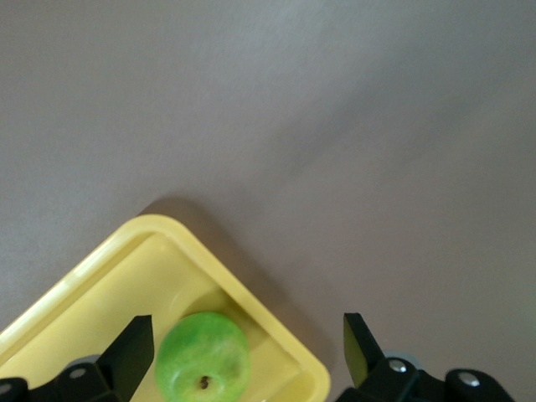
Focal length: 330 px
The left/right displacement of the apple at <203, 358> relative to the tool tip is 4.0 centimetres left.
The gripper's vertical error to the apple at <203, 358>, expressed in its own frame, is 7.3 centimetres down.
